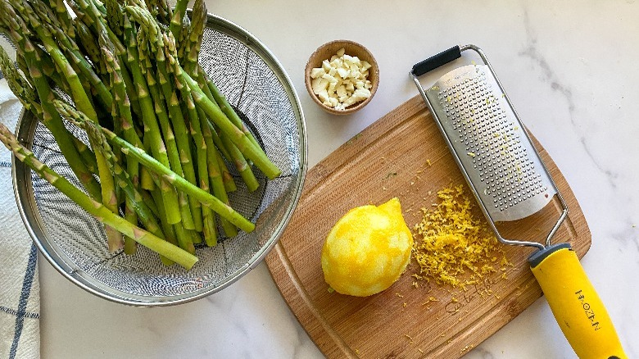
[INFO] viewer distance to the yellow lemon at (367,249): 69.2cm
[INFO] the yellow lemon at (367,249) / the asparagus spear at (174,111) distance: 18.2cm
[INFO] viewer distance to the metal colander: 71.9cm
[INFO] sensor-to-asparagus stalk at (151,124) distance: 65.8cm
[INFO] Euclidean distance the metal colander at (259,206) to the asparagus stalk at (151,124): 11.6cm
[INFO] Euclidean distance the small wooden bowl at (348,51) to point (21,73): 26.9cm
[INFO] viewer distance to the asparagus spear at (174,111): 65.9cm
[INFO] the small wooden bowl distance from viewpoint: 76.2cm
